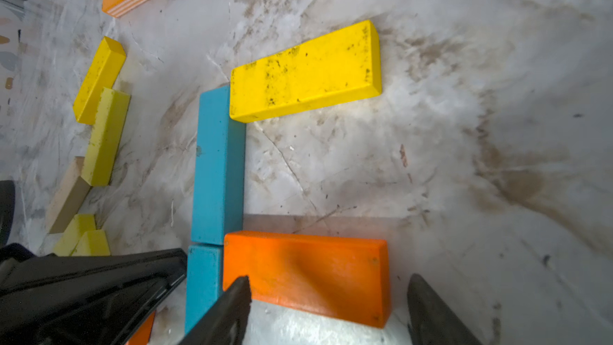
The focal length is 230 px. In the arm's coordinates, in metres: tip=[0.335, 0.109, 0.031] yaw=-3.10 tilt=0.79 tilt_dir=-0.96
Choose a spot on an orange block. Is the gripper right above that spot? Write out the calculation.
Orange block: pixel (306, 273)
Where the gripper would land: (334, 286)
Error right in the picture: about -0.014 m
Error up in the picture: about 0.003 m
Picture right, in the arm's axes = (cos(yaw), sin(yaw)) = (cos(-3.10), sin(-3.10)) = (-0.999, -0.042)
Picture up, in the arm's axes = (-sin(yaw), cos(yaw)) = (0.042, -0.999)
Move = error right * picture right + error up * picture up = -0.014 * (-0.999, -0.042) + 0.003 * (0.042, -0.999) = (0.014, -0.002) m
New position = tip + move = (0.335, 0.109) + (0.014, -0.002) = (0.349, 0.107) m
Length of the move = sqrt(0.014^2 + (-0.002)^2) = 0.014 m
Lined up (within 0.02 m)? 0.014 < 0.02, so yes
